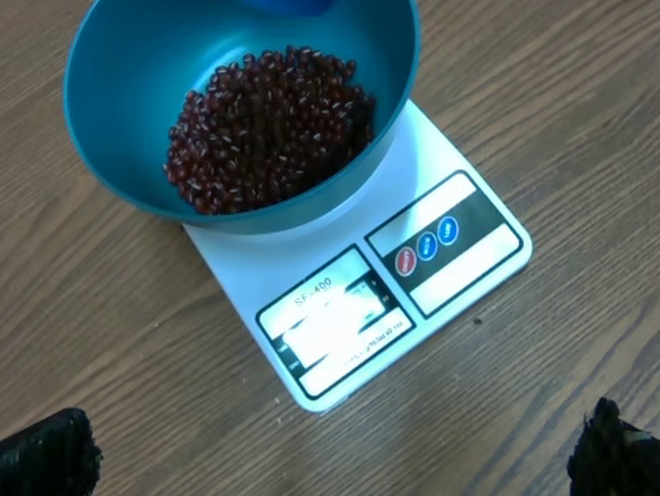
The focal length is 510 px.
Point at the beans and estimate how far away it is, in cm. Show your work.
Pixel: (265, 124)
Edges: (167, 176), (353, 83)
Apparent span = √((353 − 167)² + (176 − 83)²) = 208 px
Physical span ≈ 11.4 cm
Depth = focal length × physical span ÷ apparent span = 510 × 11.4 ÷ 208 = 28.0 cm
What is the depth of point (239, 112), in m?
0.277
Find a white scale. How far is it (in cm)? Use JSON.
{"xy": [381, 289], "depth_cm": 27.2}
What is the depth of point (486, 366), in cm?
26.9
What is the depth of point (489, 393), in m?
0.264
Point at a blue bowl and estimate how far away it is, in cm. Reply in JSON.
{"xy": [118, 83], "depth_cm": 26.4}
